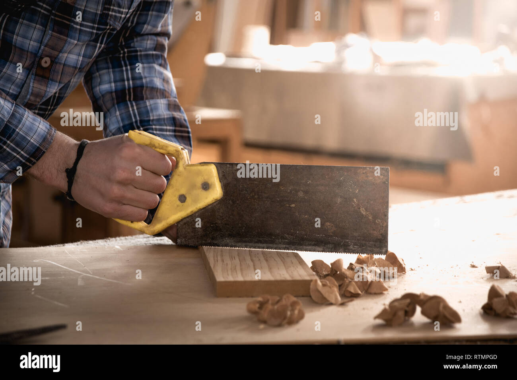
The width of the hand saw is 4.8 inches.
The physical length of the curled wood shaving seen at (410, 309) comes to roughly 3.8 inches.
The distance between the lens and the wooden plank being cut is 42.0 inches.
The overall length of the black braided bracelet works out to 3.4 inches.
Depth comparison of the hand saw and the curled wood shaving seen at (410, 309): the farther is the hand saw.
